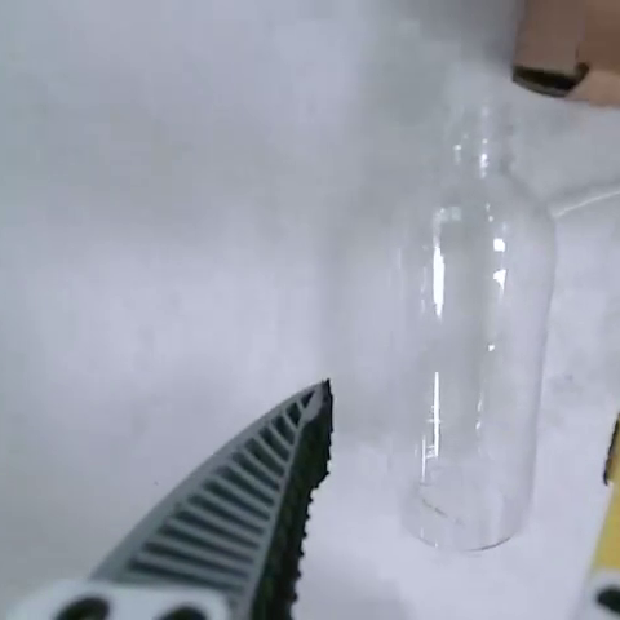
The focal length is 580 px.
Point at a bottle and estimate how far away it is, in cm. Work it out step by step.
Location: (477, 255)
Edge pixels: (403, 320), (545, 334)
Size in pixels = √((545 − 403)² + (334 − 320)²) = 143 px
Actual size ≈ 4.3 cm
Distance from the camera = focal length × actual size ÷ size in pixels = 580 × 4.3 ÷ 143 = 17.4 cm
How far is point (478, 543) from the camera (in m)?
0.207
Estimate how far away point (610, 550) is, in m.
0.084
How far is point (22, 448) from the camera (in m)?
0.190
